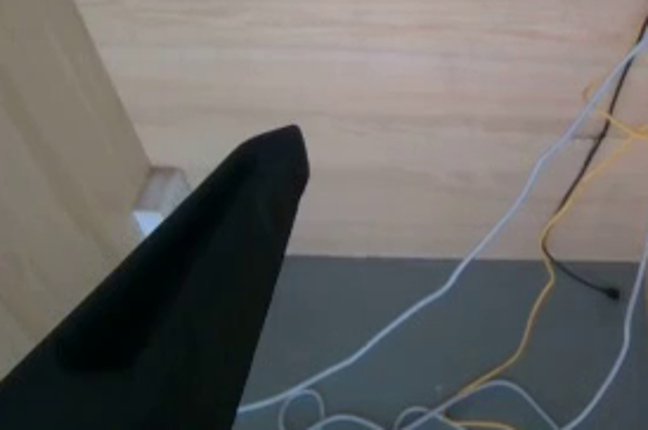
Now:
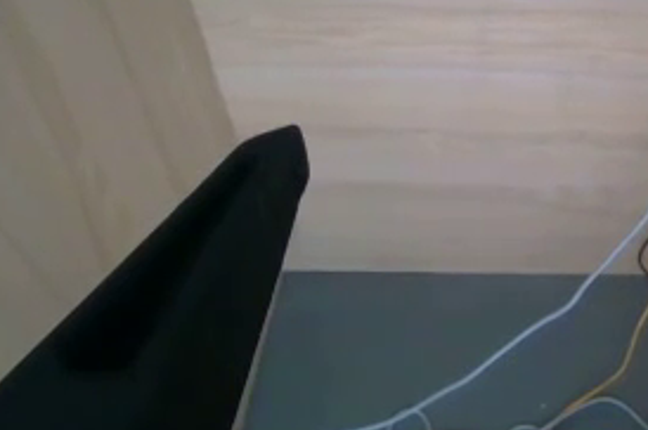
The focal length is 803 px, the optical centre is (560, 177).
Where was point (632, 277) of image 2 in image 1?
[531, 263]
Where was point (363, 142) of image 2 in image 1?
[253, 123]
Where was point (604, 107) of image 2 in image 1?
[486, 89]
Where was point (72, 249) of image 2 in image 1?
out of view
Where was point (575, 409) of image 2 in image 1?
[470, 392]
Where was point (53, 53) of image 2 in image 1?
out of view
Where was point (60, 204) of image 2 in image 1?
out of view
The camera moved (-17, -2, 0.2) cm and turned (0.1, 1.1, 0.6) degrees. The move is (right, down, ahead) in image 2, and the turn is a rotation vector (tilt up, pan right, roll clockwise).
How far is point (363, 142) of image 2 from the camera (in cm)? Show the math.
Same point in image 1: (253, 123)
Lens distortion: small
Without the rotation = (253, 123) rotated by (-0.1, -1.1, -0.6) degrees = (235, 127)
Parallax in x = 235 - 363 = -128 px
Pixels from centre = 235 - 560 = -325 px
Depth = (focal length * move right - pixels from centre * move ahead) / parallax = (803 * (-17) - (-325) * 0.2) / (-128) = (-13651 - (-65)) / (-128) = -13586 / (-128) = 106.1 cm
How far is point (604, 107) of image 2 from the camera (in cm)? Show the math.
Same point in image 1: (486, 89)
Lens distortion: small
Without the rotation = (486, 89) rotated by (-0.1, -1.1, -0.6) degrees = (470, 91)
Parallax in x = 470 - 604 = -134 px
Pixels from centre = 470 - 560 = -90 px
Depth = (focal length * move right - pixels from centre * move ahead) / parallax = (803 * (-17) - (-90) * 0.2) / (-134) = (-13651 - (-18)) / (-134) = -13633 / (-134) = 101.7 cm
